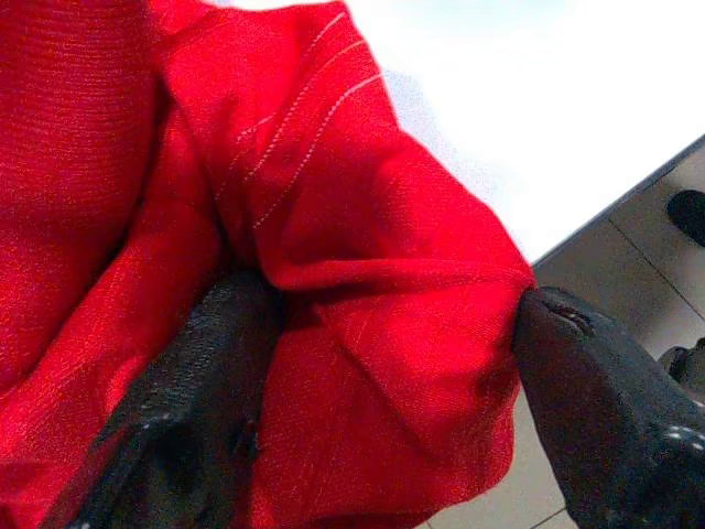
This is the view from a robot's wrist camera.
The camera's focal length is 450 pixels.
Can you tell how far pixel (9, 129) is from the camera?
a. 9.2 centimetres b. 6.1 centimetres
b

Checking: how far is pixel (281, 493) from pixel (9, 129)?
a. 27.1 centimetres b. 14.5 centimetres c. 7.7 centimetres
c

i need the depth for pixel (281, 493)
a. 8.9 centimetres b. 4.3 centimetres c. 18.5 centimetres
a

From where this photo was taken, how far away is pixel (491, 376)?
a. 5.6 centimetres b. 9.1 centimetres
b

How far is pixel (98, 252) from me, looking through this camera?
a. 7.5 centimetres b. 13.0 centimetres
a

How far does the camera sit from pixel (256, 489)?
a. 4.7 centimetres b. 8.6 centimetres
b

distance from camera to pixel (541, 405)?
a. 12.2 centimetres b. 5.4 centimetres c. 8.1 centimetres
c

What's the camera's distance to pixel (34, 342)?
a. 7.3 centimetres b. 35.0 centimetres c. 16.0 centimetres
a

